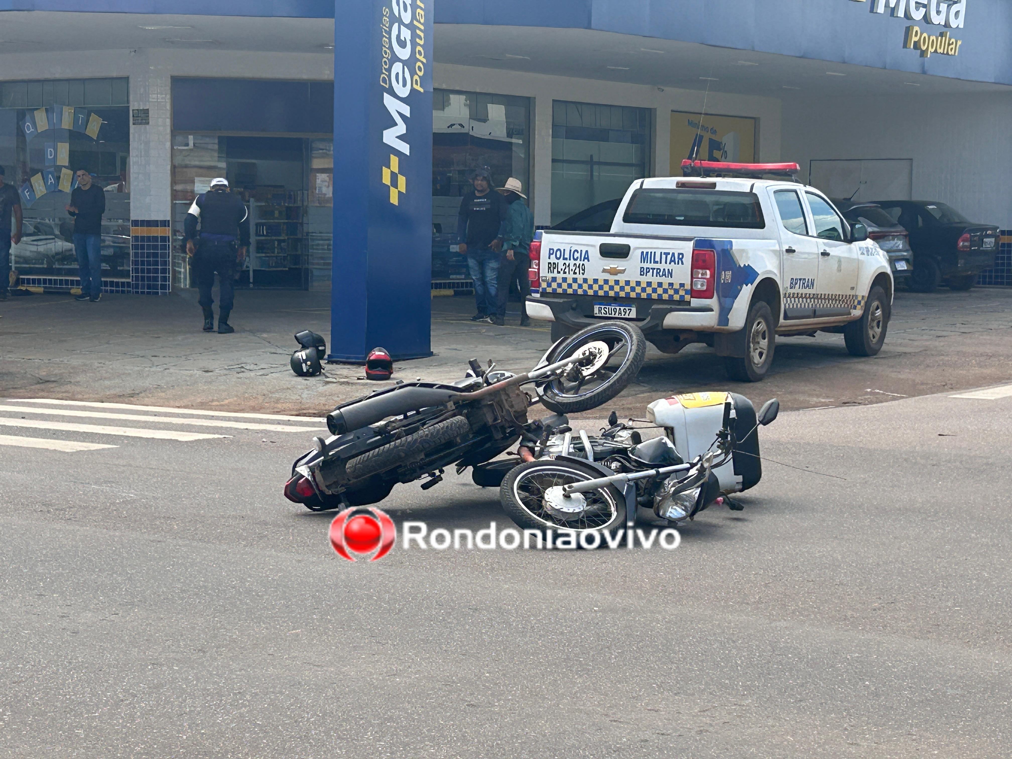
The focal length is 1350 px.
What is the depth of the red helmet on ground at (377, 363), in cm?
1313.3
